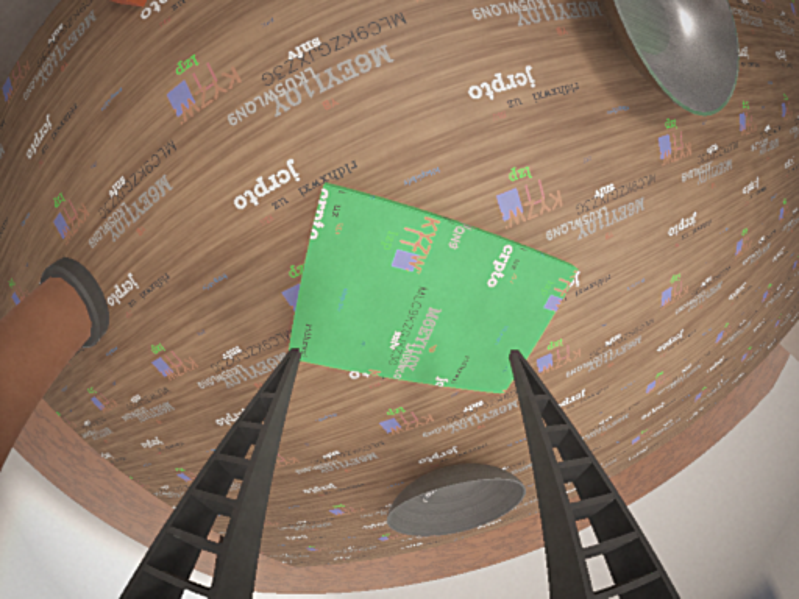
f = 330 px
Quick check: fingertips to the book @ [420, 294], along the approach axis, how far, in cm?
approx. 8.8 centimetres
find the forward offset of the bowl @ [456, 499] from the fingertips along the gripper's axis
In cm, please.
approx. 6.1 centimetres
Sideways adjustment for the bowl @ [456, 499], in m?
0.081 metres to the right
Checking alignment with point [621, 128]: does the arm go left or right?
right
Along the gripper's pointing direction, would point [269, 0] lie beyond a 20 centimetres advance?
no
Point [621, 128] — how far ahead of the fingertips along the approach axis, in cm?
approx. 13.3 centimetres
